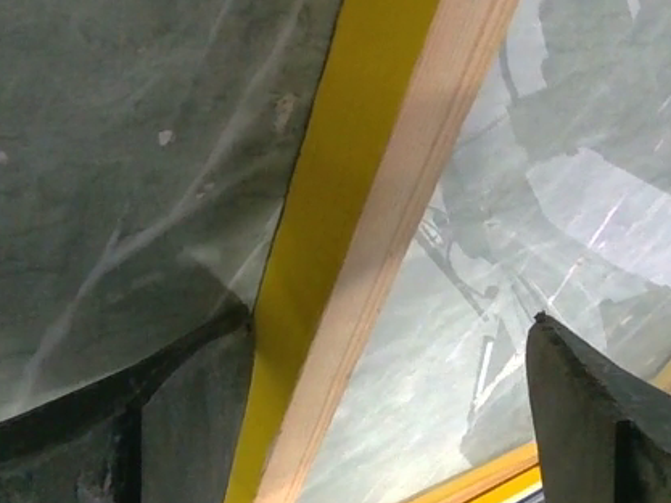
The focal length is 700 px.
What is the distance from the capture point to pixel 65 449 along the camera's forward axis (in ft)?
0.26

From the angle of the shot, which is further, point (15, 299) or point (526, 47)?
point (526, 47)

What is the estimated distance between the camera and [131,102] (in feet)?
0.34

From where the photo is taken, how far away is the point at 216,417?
13.0 cm

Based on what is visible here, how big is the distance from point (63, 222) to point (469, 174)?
89 mm

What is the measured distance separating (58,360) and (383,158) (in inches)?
2.79

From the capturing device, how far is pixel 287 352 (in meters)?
0.15

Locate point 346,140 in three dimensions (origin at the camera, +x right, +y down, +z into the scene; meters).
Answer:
(0.002, -0.019, 0.119)

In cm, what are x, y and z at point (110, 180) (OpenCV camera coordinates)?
(-3.4, -1.1, 11.1)

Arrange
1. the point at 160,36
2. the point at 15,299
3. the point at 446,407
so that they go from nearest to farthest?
1. the point at 160,36
2. the point at 15,299
3. the point at 446,407

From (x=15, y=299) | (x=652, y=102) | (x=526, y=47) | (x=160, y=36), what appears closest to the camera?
(x=160, y=36)

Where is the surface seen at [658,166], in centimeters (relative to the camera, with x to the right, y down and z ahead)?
(10.5, -2.8, 21.4)

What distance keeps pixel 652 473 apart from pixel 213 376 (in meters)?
0.08

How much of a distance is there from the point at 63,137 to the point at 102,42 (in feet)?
0.05

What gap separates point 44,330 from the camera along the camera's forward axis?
4.96 inches

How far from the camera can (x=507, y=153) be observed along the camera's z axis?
163 millimetres

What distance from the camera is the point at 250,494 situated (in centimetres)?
17.7

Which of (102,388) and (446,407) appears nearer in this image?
(102,388)

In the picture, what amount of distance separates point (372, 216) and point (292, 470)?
0.269ft

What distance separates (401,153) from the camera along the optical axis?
11.8 centimetres

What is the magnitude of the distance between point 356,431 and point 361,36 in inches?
6.03

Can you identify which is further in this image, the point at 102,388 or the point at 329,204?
the point at 329,204

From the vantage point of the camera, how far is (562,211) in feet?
0.65
